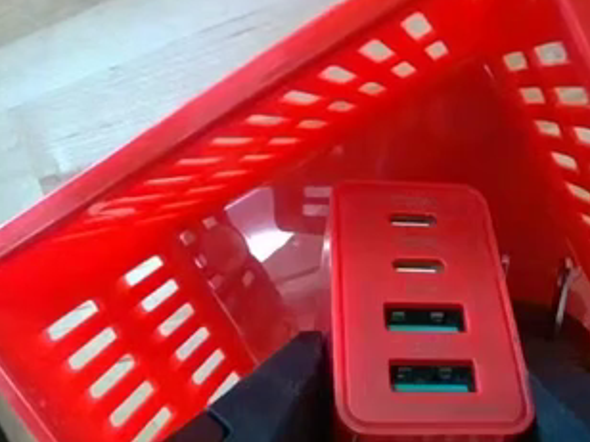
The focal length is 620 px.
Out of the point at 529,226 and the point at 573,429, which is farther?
the point at 529,226

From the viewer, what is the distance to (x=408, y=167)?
14.0cm

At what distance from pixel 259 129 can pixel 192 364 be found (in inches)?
2.61

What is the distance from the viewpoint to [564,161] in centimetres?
11.8

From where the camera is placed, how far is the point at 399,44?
0.099 m

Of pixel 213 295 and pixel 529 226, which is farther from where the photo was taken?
pixel 213 295

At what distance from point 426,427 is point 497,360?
15 mm

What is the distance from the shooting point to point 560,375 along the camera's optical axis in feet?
0.271

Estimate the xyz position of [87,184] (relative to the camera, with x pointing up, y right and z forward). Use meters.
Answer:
(0.005, -0.031, 0.098)

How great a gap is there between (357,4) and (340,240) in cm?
3.4

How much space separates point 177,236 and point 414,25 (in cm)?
8.5

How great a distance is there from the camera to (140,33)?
0.493 feet

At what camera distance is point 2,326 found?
11.5 cm

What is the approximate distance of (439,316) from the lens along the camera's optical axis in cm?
8.9

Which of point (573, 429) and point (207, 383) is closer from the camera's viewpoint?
point (573, 429)

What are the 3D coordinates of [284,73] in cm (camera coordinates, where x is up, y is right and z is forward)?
(2.0, -0.1, 8.6)

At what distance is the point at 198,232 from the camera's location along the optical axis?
156mm

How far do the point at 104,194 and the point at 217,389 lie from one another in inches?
2.74

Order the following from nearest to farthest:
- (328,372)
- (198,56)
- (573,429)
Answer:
(573,429), (328,372), (198,56)

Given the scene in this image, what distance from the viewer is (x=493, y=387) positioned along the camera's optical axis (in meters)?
0.081

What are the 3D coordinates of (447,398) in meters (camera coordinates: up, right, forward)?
(-0.024, 0.020, 0.080)

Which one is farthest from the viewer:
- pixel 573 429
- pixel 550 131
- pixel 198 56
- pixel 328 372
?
pixel 198 56

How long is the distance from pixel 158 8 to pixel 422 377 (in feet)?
0.351
